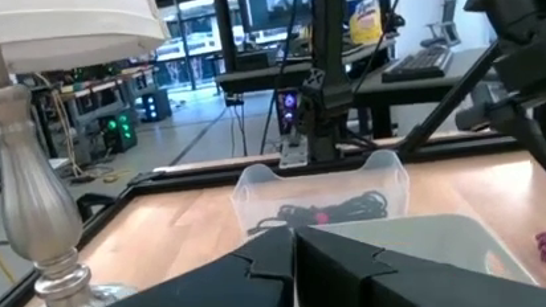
Question: Which sits closer to the camera, the spot at pixel x=540, y=230 or the spot at pixel x=424, y=106, in this frame? Reply in plain English.
Answer: I'd say the spot at pixel x=540, y=230.

Question: What is the depth value of the spot at pixel x=45, y=89? Roughly is fine. Reply in plain English.
Answer: 3.86 m from the camera.

Question: The spot at pixel x=188, y=212 — depth? Roughly is fine. Reply in plain English.
Answer: It's about 0.66 m away.

Question: Tell me the distance from the viewpoint to the spot at pixel x=404, y=275. Roughly is fine. Reply in plain English.
Answer: Estimated at 0.06 m.

Question: The spot at pixel x=358, y=87 vs the spot at pixel x=93, y=306, which is nearer the lens? Reply in plain English.
Answer: Going with the spot at pixel x=93, y=306.

Question: If I drew a straight line from the spot at pixel x=93, y=306 to the spot at pixel x=45, y=89, how long would it be? Roughly is fine. Reply in plain English.
Answer: I'd say 4.07 m.

Question: Based on this photo, what's the distance between the spot at pixel x=188, y=212 and the spot at pixel x=358, y=87? Roughly is fine. Reply in plain English.
Answer: Approximately 0.67 m.

